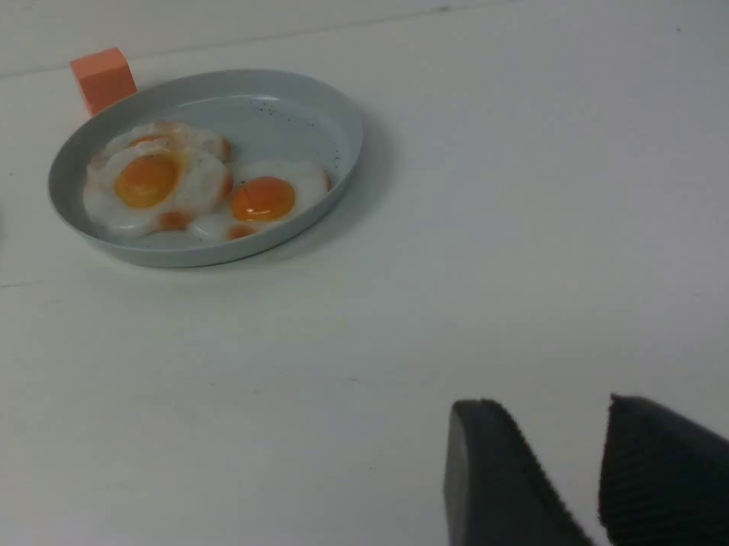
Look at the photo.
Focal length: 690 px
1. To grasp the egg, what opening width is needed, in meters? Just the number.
0.092
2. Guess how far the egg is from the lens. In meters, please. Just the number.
0.391
